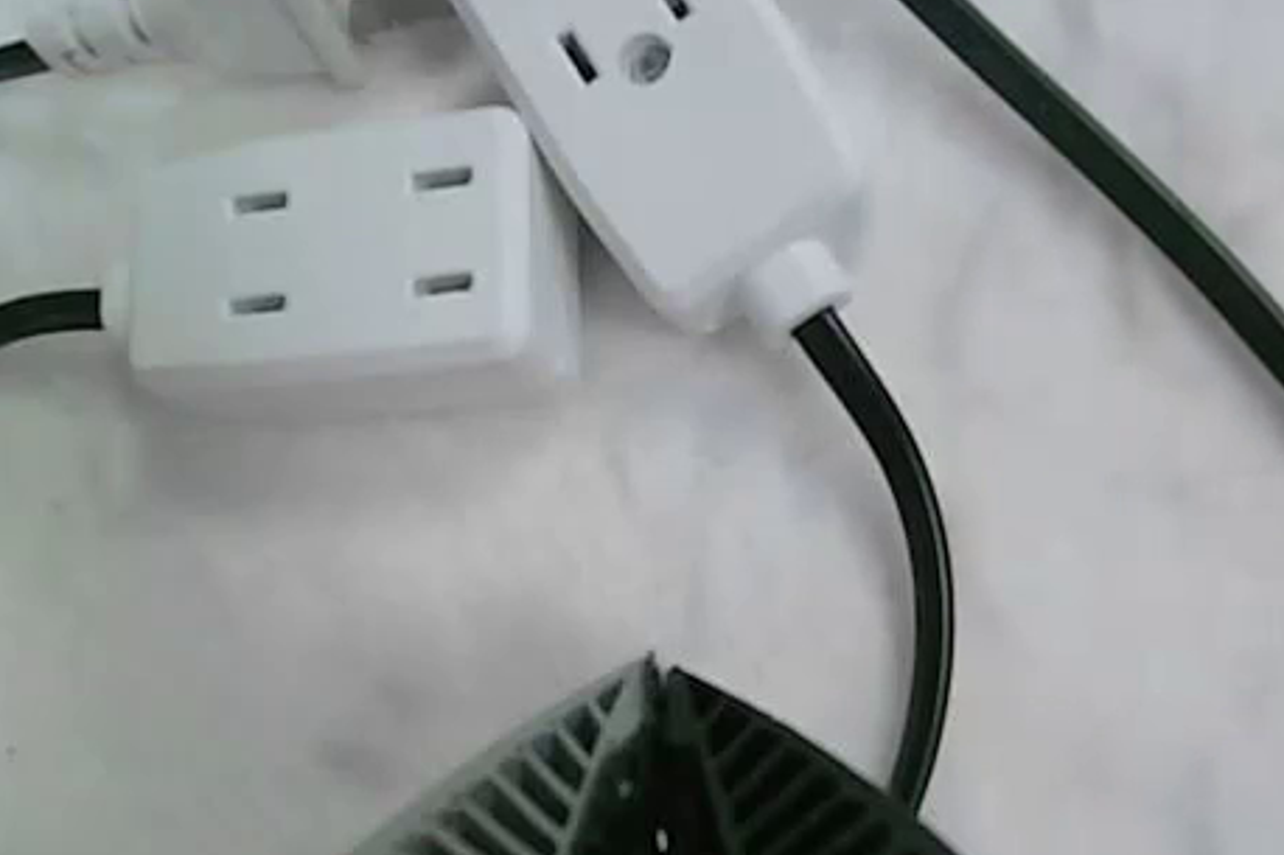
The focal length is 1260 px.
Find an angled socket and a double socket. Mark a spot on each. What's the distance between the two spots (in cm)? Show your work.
Angled socket: at (654, 65), depth: about 13.7 cm
Double socket: at (357, 262), depth: about 13.7 cm
Offset across the image: about 3.8 cm
Depth offset = 13.7 - 13.7 = 0.0 cm
Total distance = sqrt(offset across the image^2 + depth offset^2) = sqrt(3.8^2 + 0.0^2) = 3.8 cm
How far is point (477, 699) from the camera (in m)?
0.148
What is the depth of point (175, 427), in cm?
16.3
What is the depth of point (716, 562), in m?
0.146
